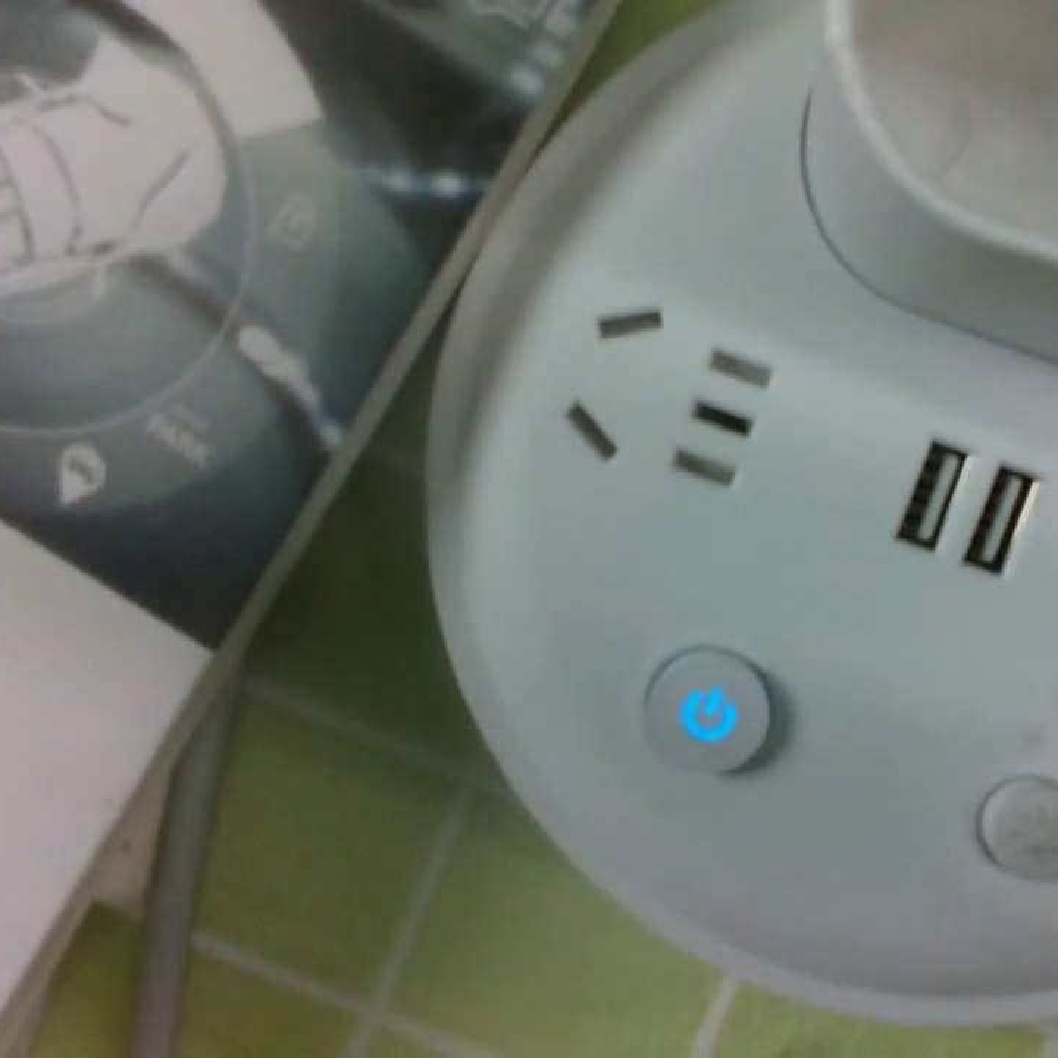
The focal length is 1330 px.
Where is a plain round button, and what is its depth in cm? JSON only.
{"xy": [1036, 829], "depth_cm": 18.9}
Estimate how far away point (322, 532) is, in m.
0.200
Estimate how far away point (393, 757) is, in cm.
20.6
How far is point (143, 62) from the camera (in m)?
0.151
